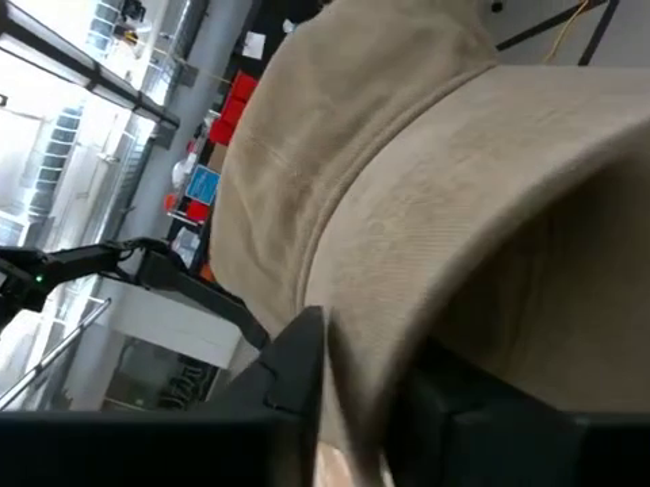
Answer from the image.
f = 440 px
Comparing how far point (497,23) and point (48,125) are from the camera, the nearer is point (497,23).
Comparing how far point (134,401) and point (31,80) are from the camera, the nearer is point (31,80).
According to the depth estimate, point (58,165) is 4.22 metres from the camera.
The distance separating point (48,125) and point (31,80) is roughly 0.47 metres.
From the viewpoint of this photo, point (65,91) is 4.02 metres away.
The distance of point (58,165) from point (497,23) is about 4.11 metres.
